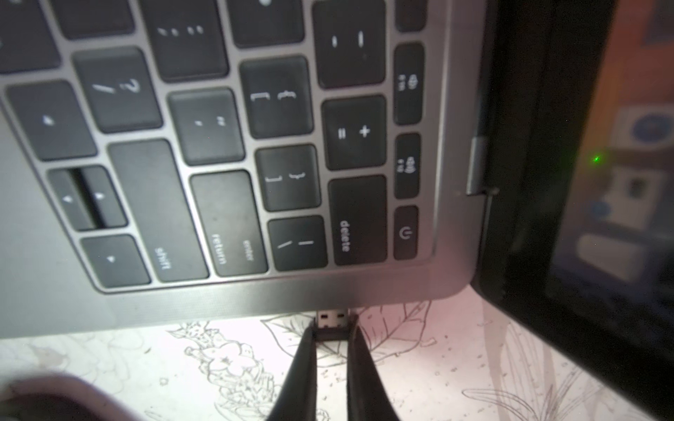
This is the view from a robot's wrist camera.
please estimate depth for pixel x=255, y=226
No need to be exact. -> About 7 centimetres.
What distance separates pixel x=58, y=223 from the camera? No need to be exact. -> Around 6 centimetres.
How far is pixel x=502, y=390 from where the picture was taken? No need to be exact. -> Estimated at 11 centimetres.
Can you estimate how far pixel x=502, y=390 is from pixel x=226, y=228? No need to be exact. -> Approximately 14 centimetres.
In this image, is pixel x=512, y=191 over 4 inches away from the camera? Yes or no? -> No
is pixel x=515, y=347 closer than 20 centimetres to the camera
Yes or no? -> Yes
